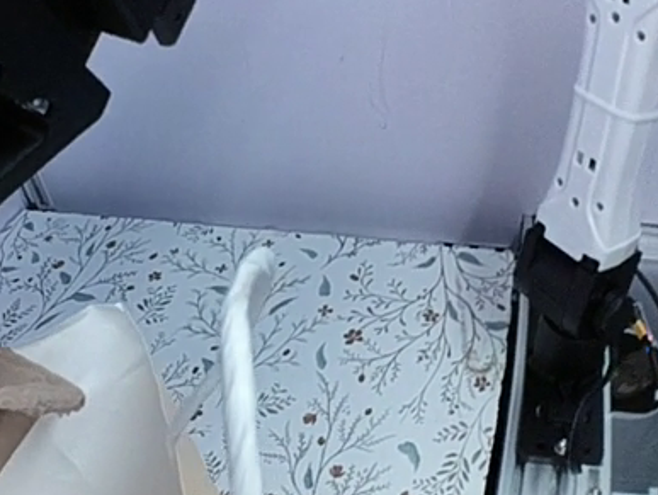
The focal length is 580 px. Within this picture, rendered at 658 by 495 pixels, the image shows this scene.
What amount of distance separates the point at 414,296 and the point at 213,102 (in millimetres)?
326

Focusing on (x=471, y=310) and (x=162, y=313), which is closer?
(x=471, y=310)

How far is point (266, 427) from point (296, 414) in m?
0.03

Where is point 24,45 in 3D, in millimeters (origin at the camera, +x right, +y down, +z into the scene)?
(-51, -35, 85)

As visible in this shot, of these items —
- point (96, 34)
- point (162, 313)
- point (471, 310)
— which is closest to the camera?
point (96, 34)

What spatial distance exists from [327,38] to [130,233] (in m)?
0.35

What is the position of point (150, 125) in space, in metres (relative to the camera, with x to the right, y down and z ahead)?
(-0.229, -0.159, 0.712)

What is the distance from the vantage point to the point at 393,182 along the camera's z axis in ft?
2.19

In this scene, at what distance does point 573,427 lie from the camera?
0.42 metres

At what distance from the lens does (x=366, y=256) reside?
2.059ft

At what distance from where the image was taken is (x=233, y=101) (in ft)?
2.16

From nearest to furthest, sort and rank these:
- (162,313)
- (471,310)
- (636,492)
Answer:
(636,492) → (471,310) → (162,313)

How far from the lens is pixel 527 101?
0.56 metres

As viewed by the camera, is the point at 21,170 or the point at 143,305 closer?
the point at 21,170

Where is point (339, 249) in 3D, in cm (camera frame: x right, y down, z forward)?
(1.1, 0.2, 64.2)

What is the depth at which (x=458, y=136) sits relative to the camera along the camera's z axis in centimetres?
61.1

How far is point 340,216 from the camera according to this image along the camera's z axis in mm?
721

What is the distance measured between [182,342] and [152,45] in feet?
1.16

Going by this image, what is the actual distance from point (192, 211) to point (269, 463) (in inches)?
17.10

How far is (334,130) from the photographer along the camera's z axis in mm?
649

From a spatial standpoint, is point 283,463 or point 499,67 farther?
point 499,67

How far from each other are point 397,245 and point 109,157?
16.64 inches

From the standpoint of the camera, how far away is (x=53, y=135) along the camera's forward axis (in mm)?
111
